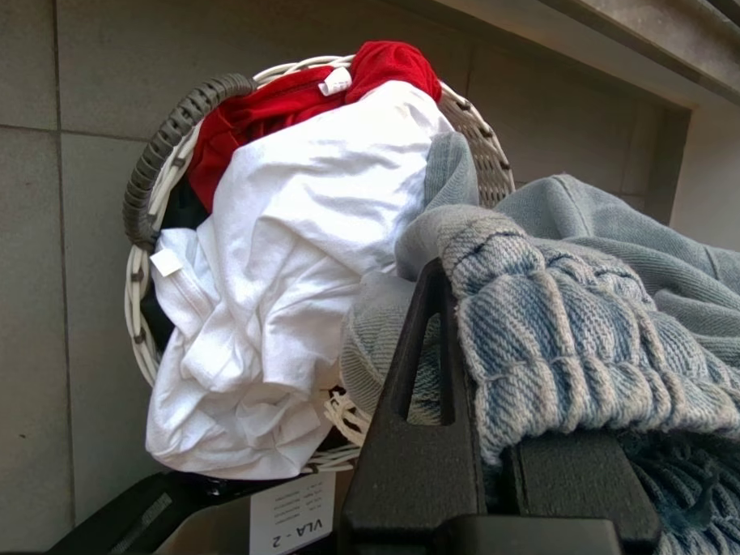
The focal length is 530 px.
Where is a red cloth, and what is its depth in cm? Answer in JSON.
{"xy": [289, 100], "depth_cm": 35.4}
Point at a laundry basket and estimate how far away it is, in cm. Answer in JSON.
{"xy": [163, 153], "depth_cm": 29.0}
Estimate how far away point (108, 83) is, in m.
0.59
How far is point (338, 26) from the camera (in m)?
0.75
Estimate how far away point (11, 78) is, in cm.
53.3
